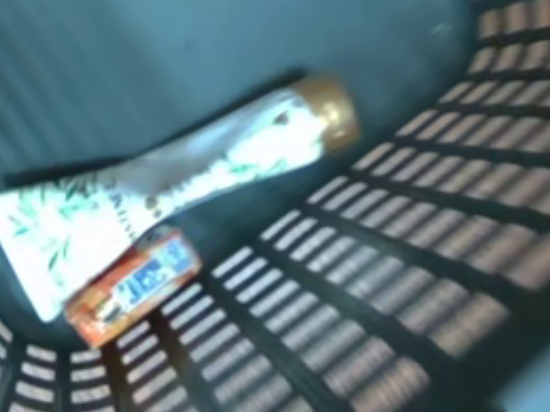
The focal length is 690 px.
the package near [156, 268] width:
31 mm
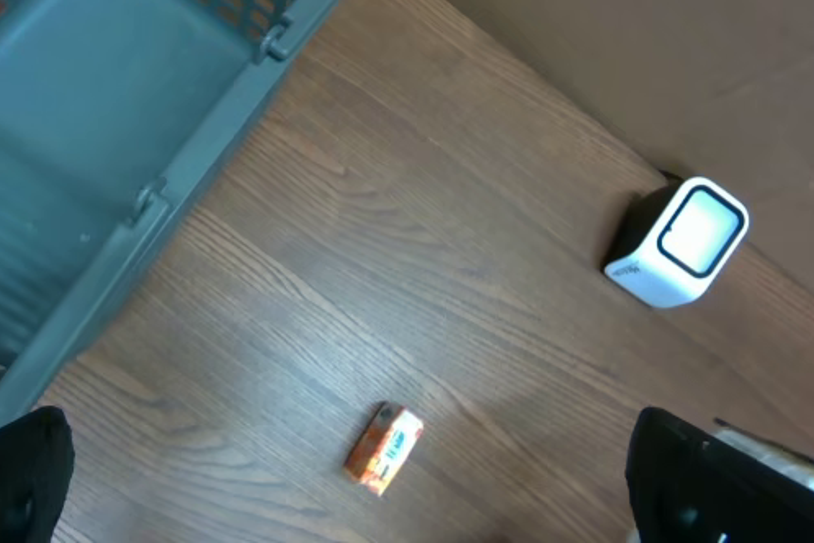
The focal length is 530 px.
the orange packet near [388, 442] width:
42 mm
